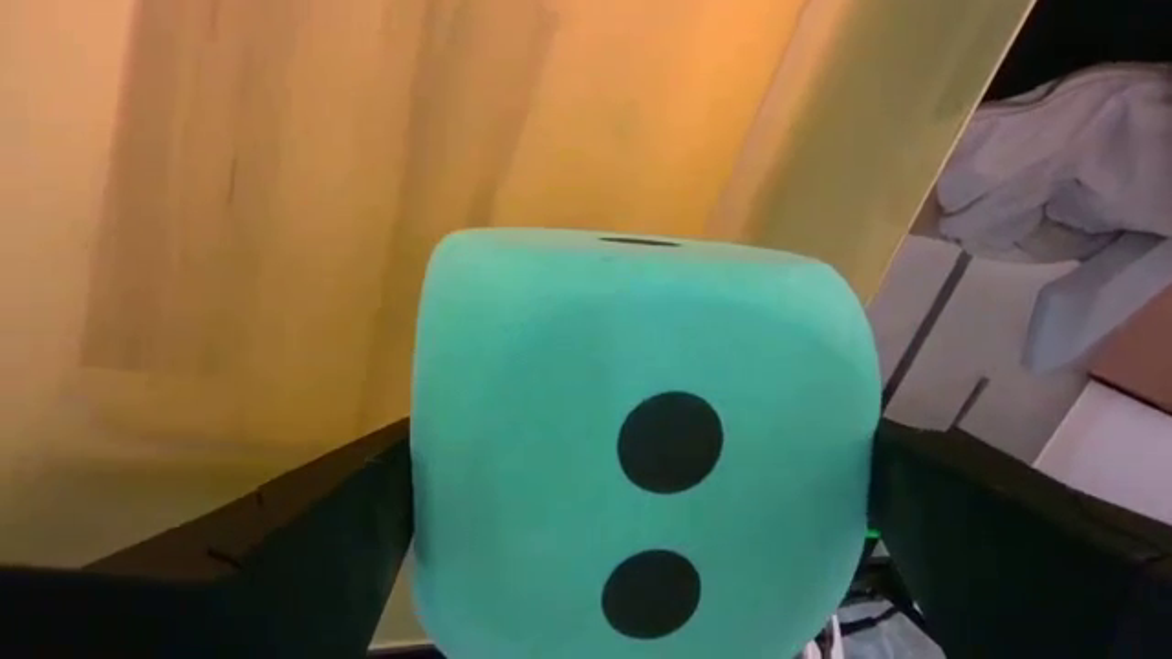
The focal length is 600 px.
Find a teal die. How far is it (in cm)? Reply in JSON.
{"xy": [645, 405], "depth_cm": 8.9}
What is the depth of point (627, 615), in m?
0.094
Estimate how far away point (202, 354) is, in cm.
15.6
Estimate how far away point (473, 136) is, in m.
0.164
